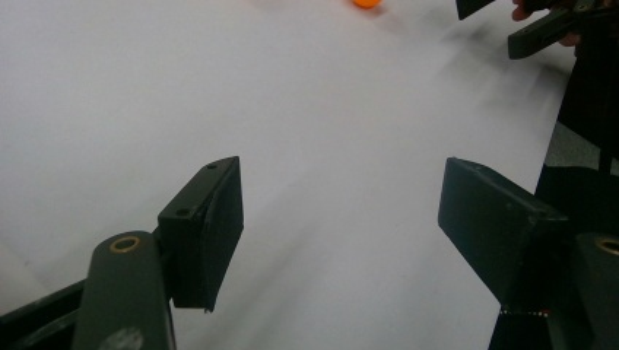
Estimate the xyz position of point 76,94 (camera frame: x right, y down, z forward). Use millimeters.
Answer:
(-138, -48, 187)

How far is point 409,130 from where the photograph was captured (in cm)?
23.4

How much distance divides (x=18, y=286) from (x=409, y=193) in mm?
200

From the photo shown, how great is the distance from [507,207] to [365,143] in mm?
145

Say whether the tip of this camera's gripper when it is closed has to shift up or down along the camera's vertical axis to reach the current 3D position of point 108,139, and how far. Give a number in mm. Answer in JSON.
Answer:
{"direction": "up", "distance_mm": 22}

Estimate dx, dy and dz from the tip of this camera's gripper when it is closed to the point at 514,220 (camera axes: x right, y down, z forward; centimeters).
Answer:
(3.7, 0.9, -3.9)

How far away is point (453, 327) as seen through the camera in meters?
0.159

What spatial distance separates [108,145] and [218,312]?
109mm

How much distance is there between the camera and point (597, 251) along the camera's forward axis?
6.1cm

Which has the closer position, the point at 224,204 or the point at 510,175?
the point at 224,204

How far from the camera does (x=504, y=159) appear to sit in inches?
9.44

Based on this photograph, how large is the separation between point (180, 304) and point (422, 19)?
362mm

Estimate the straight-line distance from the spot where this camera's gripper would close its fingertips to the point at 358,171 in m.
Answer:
0.093

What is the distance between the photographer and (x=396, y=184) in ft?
0.666

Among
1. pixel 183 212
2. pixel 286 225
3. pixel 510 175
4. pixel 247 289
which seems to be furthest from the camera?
pixel 510 175

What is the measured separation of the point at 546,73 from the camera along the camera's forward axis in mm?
329

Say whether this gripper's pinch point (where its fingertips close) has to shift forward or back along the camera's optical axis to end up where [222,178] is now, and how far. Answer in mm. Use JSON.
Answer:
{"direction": "back", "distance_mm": 26}

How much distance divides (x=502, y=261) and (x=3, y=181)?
0.208 meters

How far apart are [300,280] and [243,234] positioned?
3.7 centimetres

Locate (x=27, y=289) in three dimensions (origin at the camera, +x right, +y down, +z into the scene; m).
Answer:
(-0.117, 0.047, 0.130)

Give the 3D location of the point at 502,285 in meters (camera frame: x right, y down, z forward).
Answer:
(0.046, 0.026, 0.075)

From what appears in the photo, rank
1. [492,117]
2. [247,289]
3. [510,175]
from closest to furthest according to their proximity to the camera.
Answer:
1. [247,289]
2. [510,175]
3. [492,117]

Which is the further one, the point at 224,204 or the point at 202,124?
the point at 202,124

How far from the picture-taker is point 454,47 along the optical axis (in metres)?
0.318

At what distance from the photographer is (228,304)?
143 millimetres

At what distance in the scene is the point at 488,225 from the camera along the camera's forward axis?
0.081 m
